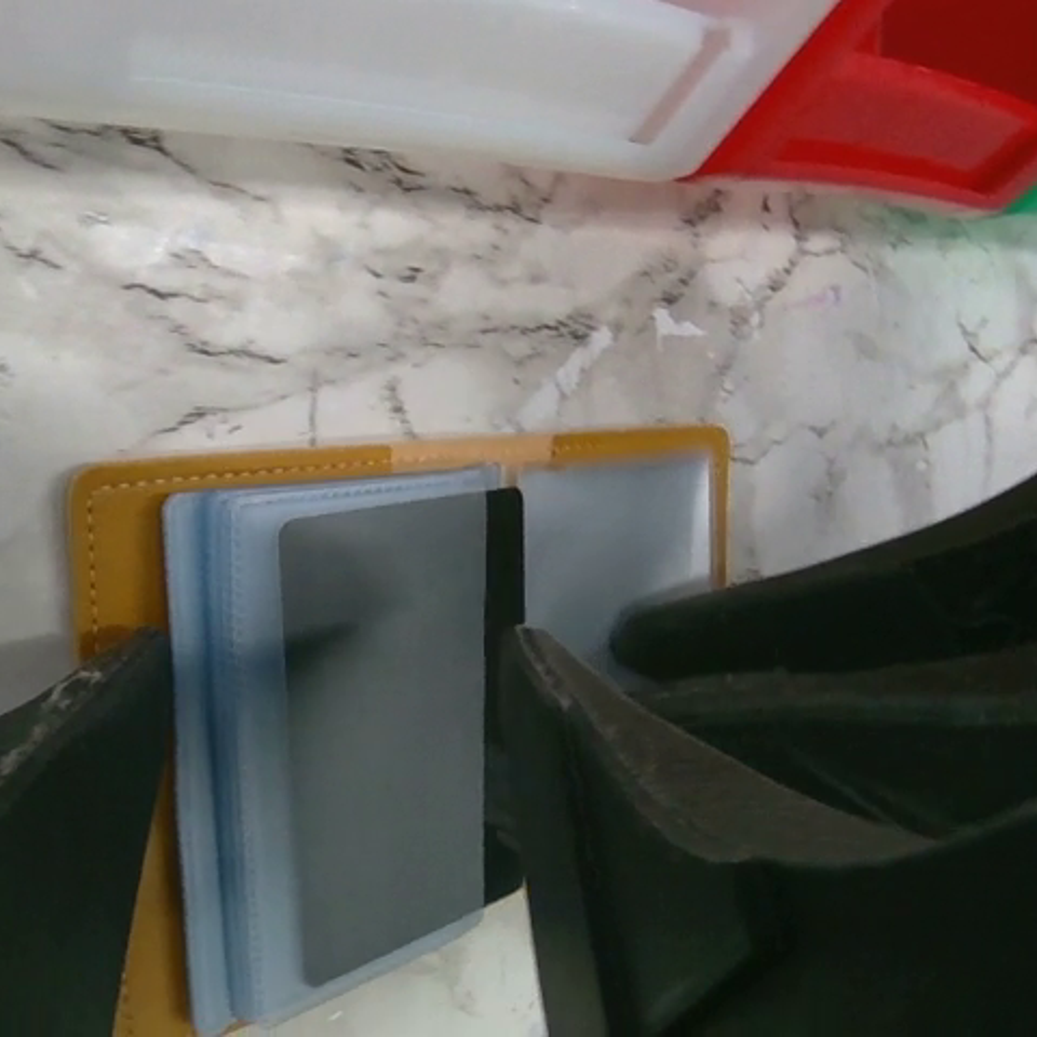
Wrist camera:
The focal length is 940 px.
Prompt: The red bin near (938,98) stays put; if you carried the grey card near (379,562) there, would you move it right or left across the image?
Response: right

Prompt: Down or up in the picture: which way must the grey card go to end up at the red bin near (938,98)?
Response: up

